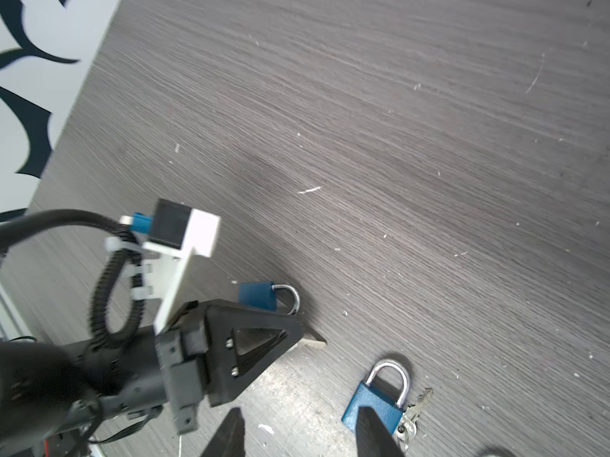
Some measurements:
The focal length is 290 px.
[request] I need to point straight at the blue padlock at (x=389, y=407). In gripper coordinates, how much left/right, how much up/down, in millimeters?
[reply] 69 millimeters to the right; 105 millimeters down
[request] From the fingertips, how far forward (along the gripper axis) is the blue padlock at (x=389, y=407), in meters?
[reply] 0.085 meters
